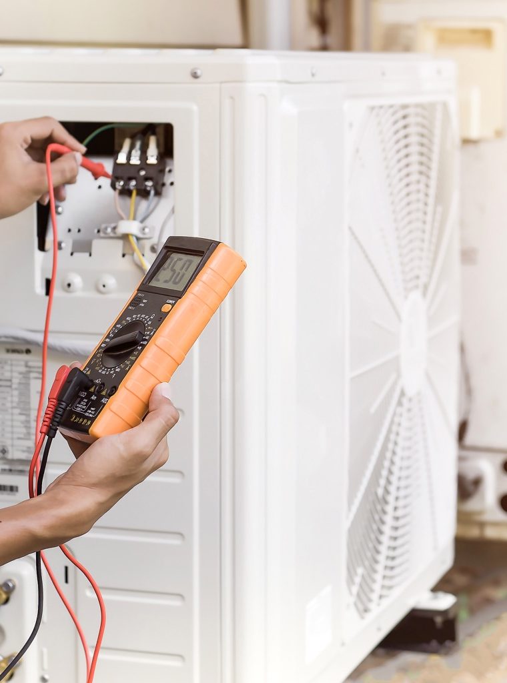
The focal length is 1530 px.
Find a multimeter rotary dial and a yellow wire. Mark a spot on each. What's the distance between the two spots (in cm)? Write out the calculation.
Multimeter rotary dial: at (125, 342), depth ≈ 115.7 cm
Yellow wire: at (132, 236), depth ≈ 130.0 cm
Difference across the image ≈ 9.0 cm
Depth difference = 130.0 − 115.7 = 14.3 cm
Straight-line distance = √(difference across the image² + depth difference²) = √(9.0² + 14.3²) = 16.9 cm
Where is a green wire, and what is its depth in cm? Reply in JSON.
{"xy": [108, 129], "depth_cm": 133.9}
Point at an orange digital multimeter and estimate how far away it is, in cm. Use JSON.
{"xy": [152, 335], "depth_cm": 115.3}
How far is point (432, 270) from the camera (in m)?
1.670
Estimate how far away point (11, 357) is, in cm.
134.0
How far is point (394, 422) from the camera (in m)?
1.578
